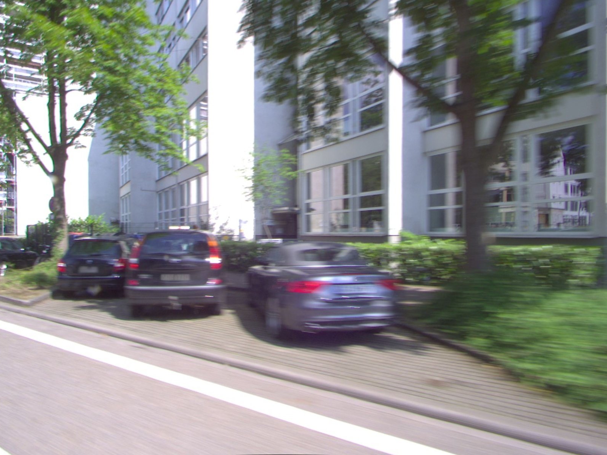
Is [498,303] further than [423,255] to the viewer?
No

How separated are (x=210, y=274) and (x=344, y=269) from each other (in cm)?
244

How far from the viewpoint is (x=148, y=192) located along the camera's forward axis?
1018 inches

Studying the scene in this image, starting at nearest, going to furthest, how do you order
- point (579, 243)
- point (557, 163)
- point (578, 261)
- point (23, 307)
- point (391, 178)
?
point (23, 307), point (578, 261), point (579, 243), point (391, 178), point (557, 163)

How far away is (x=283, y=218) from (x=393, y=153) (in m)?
7.70

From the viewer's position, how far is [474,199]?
615cm

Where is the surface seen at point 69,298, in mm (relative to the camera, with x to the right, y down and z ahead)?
(-5597, 1640, 8549)

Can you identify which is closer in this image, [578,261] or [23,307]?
[23,307]

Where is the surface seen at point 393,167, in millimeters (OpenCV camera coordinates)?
(3120, -2012, 13261)

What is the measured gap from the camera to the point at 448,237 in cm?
1319

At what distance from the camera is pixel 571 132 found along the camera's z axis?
11415 millimetres

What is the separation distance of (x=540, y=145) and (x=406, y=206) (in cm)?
473

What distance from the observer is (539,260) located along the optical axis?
9148mm

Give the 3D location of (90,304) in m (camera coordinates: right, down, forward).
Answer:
(-4.62, 1.61, 7.76)

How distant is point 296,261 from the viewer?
5514mm

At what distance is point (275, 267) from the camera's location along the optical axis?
5273 mm

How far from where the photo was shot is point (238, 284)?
11.0m

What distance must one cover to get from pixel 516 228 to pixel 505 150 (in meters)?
6.29

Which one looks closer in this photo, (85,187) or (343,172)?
(343,172)

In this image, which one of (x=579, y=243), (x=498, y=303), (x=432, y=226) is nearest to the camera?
(x=498, y=303)

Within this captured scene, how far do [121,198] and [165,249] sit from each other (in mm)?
25214

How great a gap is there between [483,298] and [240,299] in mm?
5472

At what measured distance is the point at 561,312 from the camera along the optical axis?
4508 mm
